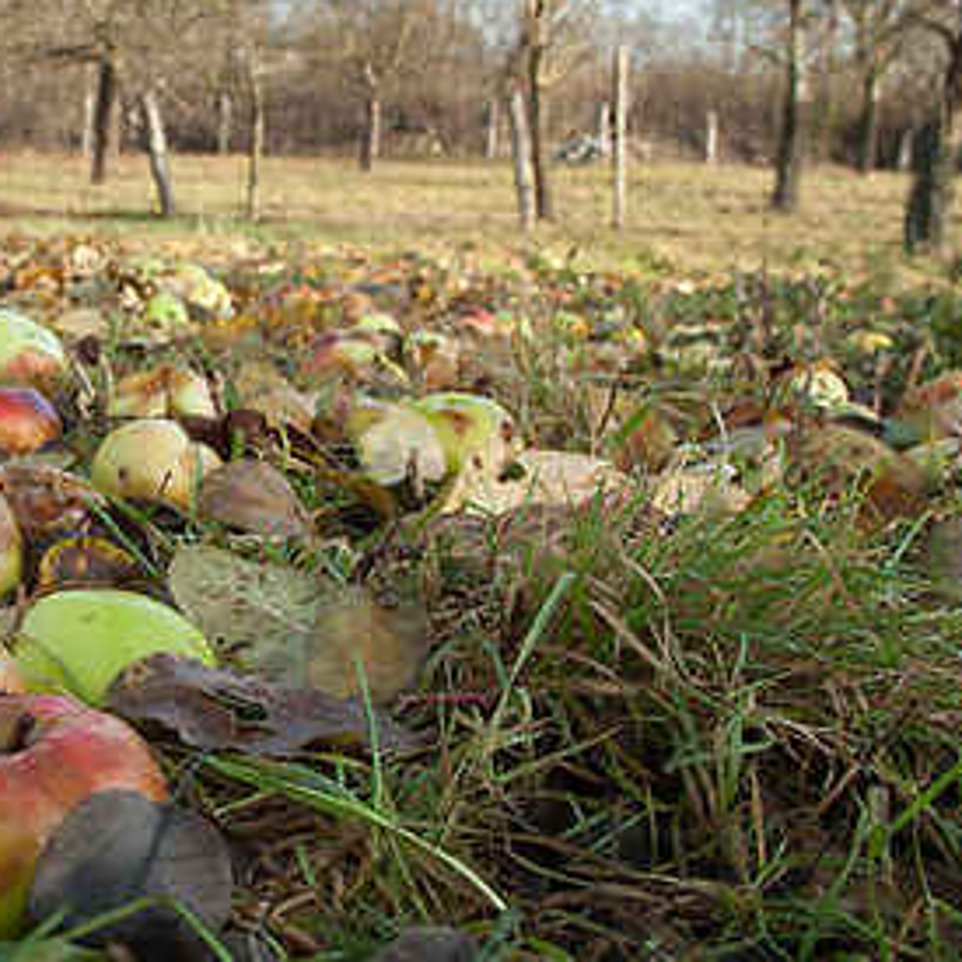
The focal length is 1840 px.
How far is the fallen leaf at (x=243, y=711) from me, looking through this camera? about 18.9 inches
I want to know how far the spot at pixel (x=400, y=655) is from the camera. about 19.2 inches
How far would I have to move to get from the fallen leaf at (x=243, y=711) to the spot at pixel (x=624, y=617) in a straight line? about 4.1 inches
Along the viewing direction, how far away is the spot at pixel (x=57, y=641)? about 19.0 inches
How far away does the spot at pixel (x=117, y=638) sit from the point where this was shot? about 19.0 inches
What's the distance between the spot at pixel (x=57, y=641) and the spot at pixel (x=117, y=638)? about 0.6 inches
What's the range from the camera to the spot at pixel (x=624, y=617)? about 19.3 inches
